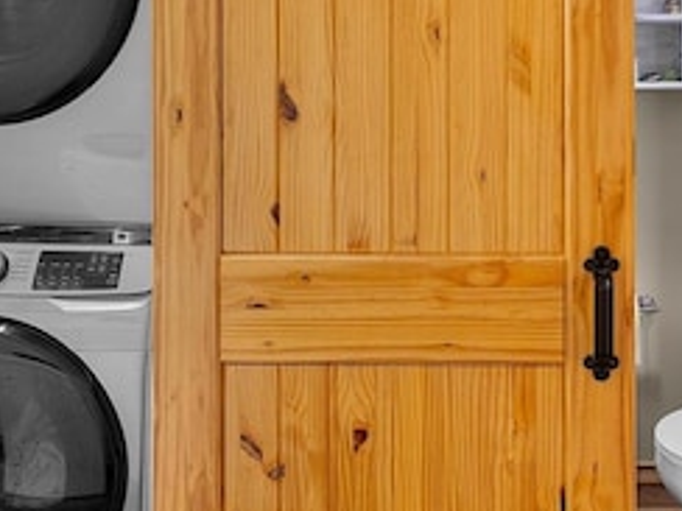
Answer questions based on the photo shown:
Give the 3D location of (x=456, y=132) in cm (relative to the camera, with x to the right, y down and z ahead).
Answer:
(19, -20, 157)

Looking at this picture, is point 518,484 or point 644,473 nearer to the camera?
point 518,484

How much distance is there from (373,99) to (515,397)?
0.53 m

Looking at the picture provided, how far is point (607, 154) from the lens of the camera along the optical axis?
1512mm

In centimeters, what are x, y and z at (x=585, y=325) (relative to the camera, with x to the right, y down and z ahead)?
(39, 11, 155)

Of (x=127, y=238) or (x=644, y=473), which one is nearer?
(x=127, y=238)

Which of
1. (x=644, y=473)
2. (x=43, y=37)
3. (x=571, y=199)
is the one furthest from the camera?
(x=644, y=473)

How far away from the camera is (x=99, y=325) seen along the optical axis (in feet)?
6.74

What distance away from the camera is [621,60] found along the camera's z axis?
4.91 feet

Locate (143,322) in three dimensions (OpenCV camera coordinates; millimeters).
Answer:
(-365, 121, 2038)

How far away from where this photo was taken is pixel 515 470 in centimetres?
161

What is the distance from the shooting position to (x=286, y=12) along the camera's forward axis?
63.0 inches

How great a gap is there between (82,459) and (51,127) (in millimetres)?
649

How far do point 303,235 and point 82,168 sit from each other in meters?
0.64

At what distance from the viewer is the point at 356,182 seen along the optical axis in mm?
1612

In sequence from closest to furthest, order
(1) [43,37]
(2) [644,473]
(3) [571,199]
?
(3) [571,199], (1) [43,37], (2) [644,473]

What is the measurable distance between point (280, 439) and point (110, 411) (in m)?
0.51

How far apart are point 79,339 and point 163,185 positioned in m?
0.52

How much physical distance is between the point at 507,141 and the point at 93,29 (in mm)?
909

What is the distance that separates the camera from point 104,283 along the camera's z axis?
207 cm

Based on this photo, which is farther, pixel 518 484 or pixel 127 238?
pixel 127 238

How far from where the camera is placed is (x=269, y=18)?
1604 mm

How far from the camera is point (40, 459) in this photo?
6.94 feet
